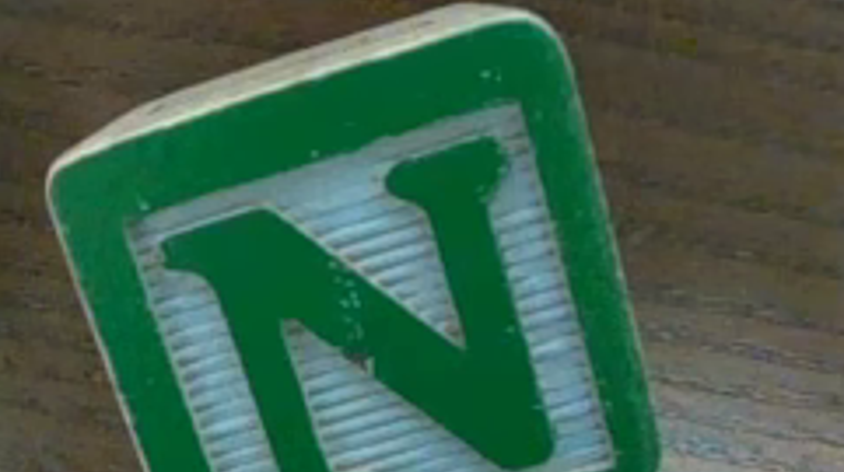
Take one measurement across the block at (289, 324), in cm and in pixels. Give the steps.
Real span ≈ 2.9 cm
Opposite edges: (113, 375), (608, 233)
Span in the image = √((608 − 113)² + (375 − 233)²) = 515 px
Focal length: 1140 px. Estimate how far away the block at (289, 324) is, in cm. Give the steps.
Depth = focal length × real span / span in the image = 1140 × 2.9 / 515 = 6.4 cm
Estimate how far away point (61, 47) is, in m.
0.092
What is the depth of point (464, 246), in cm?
6.4
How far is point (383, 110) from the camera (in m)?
0.062
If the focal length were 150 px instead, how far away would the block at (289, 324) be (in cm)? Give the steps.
Depth = focal length × real span / span in the image = 150 × 2.9 / 515 = 0.8 cm
